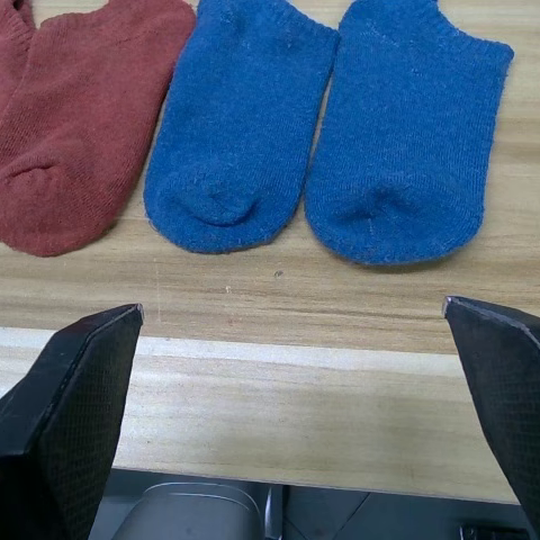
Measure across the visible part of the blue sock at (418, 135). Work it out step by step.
True size ≈ 7.6 cm
Edges: (324, 118), (489, 148)
Size in pixels = √((489 − 324)² + (148 − 118)²) = 168 px
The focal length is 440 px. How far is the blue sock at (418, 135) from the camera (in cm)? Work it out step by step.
Depth = focal length × true size / size in pixels = 440 × 7.6 / 168 = 19.9 cm
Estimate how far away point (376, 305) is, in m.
0.178
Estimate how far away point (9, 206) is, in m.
0.200
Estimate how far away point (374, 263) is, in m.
0.180
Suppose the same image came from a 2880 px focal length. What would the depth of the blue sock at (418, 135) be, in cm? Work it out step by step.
Depth = focal length × true size / size in pixels = 2880 × 7.6 / 168 = 130.3 cm
